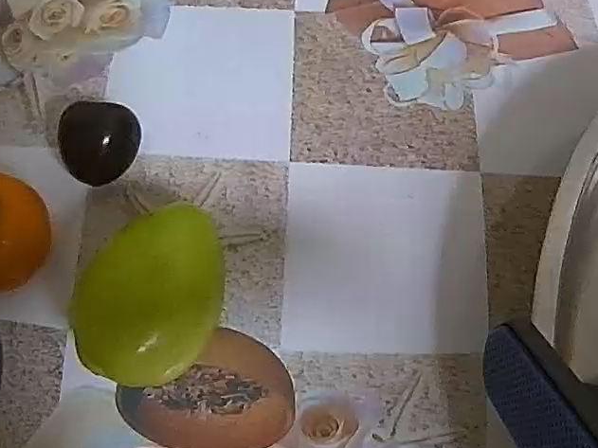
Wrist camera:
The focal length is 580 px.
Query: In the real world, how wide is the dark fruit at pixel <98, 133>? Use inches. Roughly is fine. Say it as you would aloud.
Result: one inch
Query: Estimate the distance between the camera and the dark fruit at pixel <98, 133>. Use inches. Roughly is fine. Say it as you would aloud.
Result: seven inches
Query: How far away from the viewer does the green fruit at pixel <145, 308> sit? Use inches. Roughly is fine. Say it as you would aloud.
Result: six inches
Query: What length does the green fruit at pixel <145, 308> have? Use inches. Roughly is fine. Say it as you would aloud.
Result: two inches
